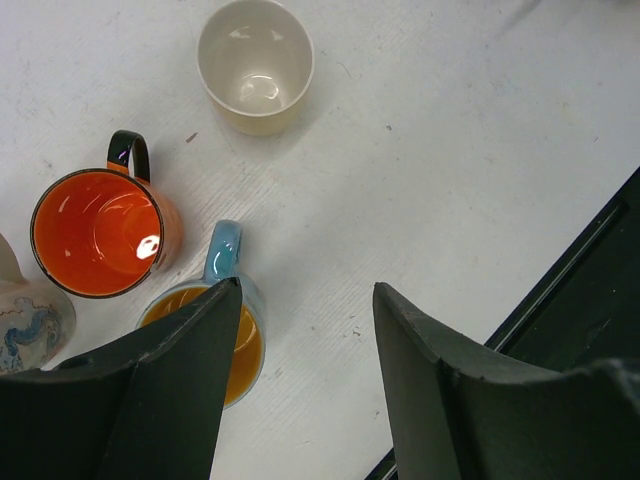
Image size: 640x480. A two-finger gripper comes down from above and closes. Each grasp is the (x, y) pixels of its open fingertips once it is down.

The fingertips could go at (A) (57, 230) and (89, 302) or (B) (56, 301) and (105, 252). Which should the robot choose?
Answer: B

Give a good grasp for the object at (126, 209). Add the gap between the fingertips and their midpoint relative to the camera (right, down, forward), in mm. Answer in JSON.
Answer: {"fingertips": [[20, 232], [139, 239]], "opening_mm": 84, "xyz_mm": [-176, -6, 290]}

